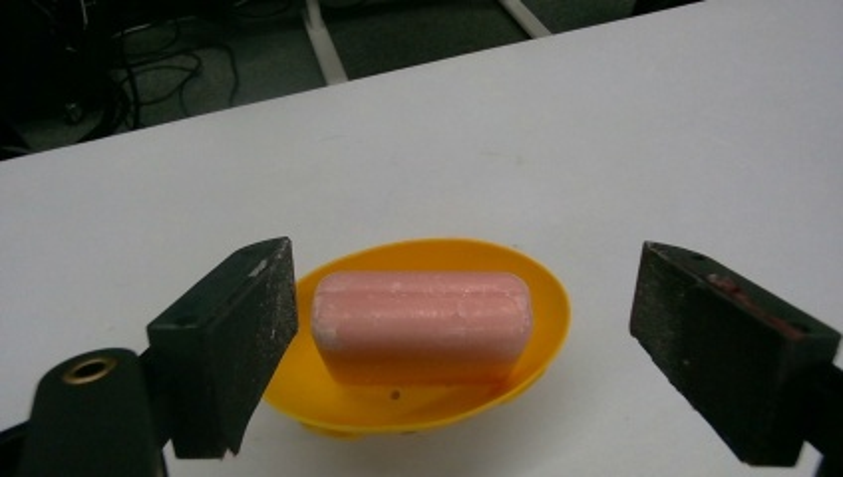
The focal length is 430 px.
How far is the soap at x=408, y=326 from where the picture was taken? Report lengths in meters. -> Around 0.145 meters.
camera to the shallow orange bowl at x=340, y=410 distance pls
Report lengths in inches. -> Around 6.9 inches.
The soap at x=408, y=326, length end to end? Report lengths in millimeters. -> Around 75 millimeters.
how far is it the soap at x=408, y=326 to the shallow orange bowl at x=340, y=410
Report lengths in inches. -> Around 2.3 inches.
